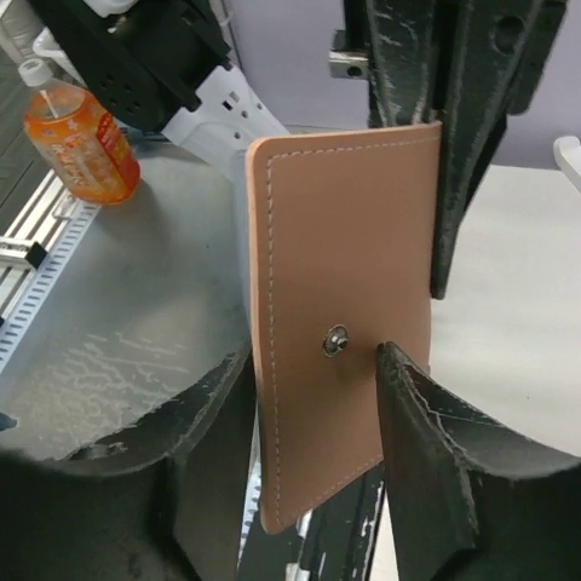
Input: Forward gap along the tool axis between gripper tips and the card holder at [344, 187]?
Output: 19 millimeters
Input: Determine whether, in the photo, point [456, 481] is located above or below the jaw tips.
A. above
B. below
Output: B
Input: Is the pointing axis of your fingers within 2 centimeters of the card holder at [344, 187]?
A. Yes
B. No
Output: B
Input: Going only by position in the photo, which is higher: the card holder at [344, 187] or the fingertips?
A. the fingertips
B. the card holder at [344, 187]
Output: B
